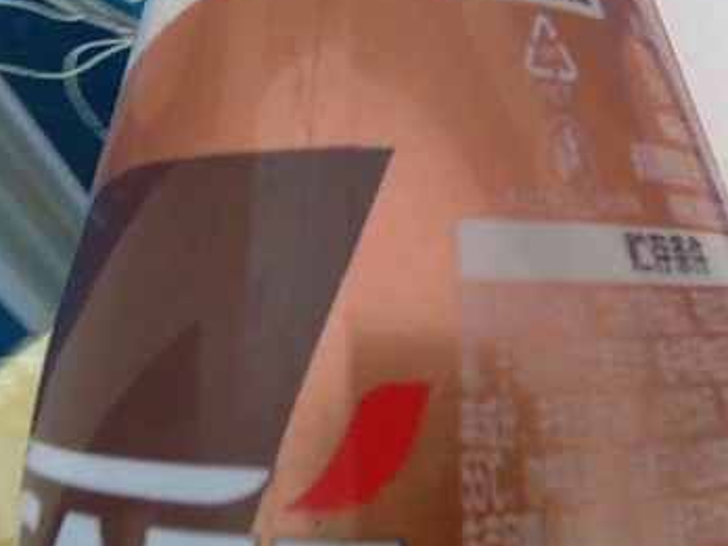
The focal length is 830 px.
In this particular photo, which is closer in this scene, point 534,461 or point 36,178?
point 534,461

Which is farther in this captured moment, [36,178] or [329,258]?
[36,178]

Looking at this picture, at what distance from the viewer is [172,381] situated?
1.92 inches

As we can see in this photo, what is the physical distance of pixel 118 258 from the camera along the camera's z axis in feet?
0.18

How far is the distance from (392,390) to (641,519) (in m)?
0.02

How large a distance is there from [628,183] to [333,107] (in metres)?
0.02

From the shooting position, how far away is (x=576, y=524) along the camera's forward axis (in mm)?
48

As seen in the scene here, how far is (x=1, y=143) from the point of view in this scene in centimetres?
35.7

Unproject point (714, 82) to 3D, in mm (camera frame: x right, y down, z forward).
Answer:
(124, -67, 278)

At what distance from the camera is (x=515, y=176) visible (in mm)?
53

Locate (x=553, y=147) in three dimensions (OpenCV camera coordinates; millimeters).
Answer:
(13, -8, 54)

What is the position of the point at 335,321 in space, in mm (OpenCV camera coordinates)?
(-2, 3, 49)

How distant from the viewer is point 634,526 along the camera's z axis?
4.9cm

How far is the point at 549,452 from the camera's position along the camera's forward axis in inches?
1.90

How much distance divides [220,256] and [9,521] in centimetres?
27.3

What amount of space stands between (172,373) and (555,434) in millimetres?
23

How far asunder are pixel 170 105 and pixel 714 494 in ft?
0.14

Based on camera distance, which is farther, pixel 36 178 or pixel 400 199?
pixel 36 178

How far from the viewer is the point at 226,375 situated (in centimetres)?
4.8

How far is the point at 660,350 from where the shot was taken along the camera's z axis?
0.05 m
